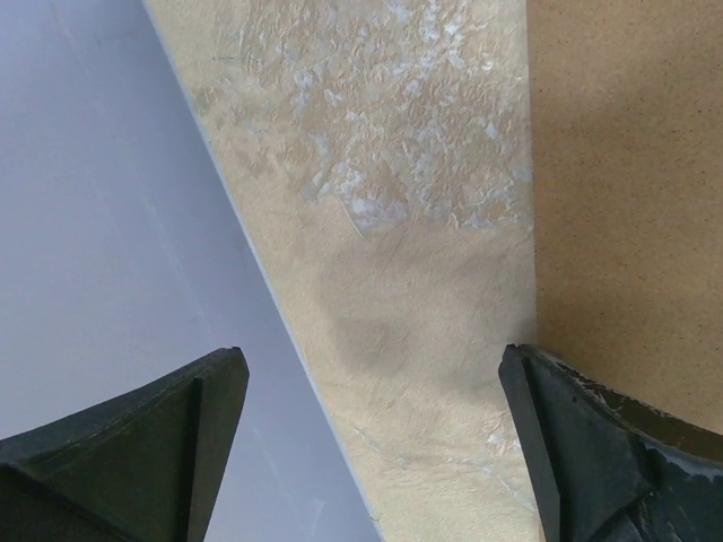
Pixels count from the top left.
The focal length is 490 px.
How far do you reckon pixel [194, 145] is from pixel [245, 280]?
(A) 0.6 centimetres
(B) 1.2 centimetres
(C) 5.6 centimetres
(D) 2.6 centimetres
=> (C)
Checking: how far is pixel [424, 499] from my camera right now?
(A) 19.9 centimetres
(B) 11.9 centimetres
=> (A)
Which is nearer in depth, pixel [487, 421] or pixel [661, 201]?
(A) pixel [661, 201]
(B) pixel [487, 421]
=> (A)
